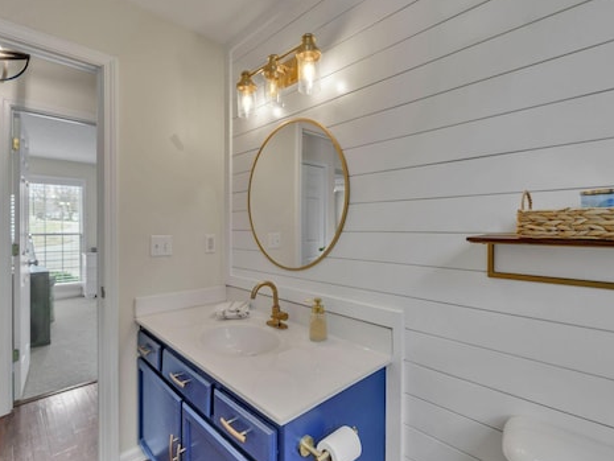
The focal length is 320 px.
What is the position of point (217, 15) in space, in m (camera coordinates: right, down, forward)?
(-0.49, -1.19, 1.81)

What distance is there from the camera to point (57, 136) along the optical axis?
13.3 ft

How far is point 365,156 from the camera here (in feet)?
4.22

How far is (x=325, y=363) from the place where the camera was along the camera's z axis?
1145mm

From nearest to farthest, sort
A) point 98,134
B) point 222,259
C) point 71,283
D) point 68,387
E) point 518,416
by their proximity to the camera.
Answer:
point 518,416 < point 98,134 < point 222,259 < point 68,387 < point 71,283

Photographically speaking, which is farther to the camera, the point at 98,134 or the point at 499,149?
the point at 98,134

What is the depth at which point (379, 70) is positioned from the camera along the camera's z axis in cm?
123

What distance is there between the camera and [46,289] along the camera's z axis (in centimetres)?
345

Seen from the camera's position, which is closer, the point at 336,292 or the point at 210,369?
the point at 210,369

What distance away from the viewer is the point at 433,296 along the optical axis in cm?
108

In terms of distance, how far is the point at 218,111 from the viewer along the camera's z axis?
2063 millimetres

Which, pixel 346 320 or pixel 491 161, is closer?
pixel 491 161

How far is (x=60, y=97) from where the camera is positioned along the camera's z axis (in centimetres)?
236

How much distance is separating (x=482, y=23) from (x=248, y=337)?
1556mm

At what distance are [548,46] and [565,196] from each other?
1.33 ft

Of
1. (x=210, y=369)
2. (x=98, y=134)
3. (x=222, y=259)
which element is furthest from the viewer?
(x=222, y=259)

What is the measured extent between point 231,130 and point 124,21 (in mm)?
735

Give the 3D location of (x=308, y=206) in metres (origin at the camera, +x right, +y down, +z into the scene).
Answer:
(0.01, -0.11, 1.53)

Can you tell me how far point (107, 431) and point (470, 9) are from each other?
7.87 feet

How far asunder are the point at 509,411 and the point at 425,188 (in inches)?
28.4

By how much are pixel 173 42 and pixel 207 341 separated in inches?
65.3

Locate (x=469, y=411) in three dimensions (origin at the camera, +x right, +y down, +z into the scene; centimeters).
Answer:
(52, 57, 100)

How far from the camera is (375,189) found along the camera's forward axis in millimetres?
1256
